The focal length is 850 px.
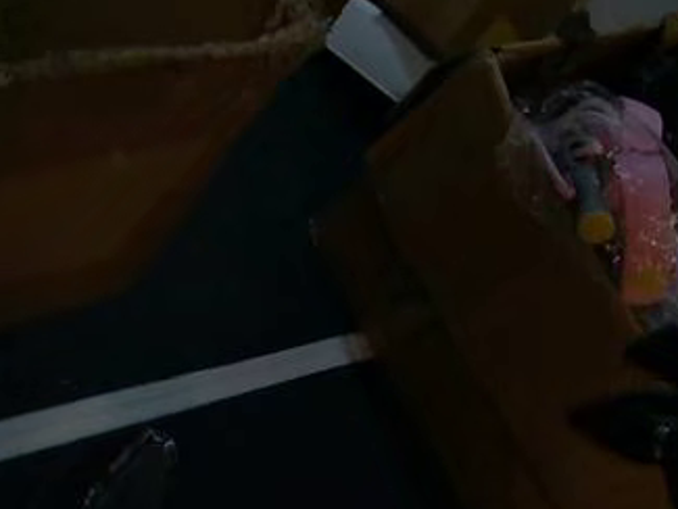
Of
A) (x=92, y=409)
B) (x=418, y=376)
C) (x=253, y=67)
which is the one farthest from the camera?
(x=418, y=376)

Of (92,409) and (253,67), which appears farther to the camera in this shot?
(92,409)

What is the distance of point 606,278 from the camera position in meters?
0.79

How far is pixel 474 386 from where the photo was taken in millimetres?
923

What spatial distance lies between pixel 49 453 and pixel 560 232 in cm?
51.0

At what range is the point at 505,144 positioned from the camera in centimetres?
81.9

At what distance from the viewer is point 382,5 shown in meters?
1.16

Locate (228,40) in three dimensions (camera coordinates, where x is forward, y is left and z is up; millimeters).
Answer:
(354, 45, 86)

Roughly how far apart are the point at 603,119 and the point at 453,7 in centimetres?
35.6

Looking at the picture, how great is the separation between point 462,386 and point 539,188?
249 millimetres

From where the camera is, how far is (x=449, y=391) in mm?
950

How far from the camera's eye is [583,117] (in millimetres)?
832

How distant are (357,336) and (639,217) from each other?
360mm

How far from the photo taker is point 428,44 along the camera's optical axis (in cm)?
113.8

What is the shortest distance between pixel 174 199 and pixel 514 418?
23.94 inches

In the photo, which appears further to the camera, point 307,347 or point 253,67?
point 307,347

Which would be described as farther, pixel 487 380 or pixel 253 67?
pixel 487 380

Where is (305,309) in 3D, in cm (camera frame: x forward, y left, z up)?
(98.7, 4.0, -6.5)

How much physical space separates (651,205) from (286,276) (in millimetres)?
412

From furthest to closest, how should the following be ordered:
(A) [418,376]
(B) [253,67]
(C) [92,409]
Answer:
(A) [418,376], (C) [92,409], (B) [253,67]

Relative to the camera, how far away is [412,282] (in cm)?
94.9

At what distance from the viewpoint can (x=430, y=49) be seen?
1139 millimetres

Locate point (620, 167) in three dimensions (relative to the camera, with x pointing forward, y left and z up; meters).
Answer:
(0.801, -0.262, 0.080)
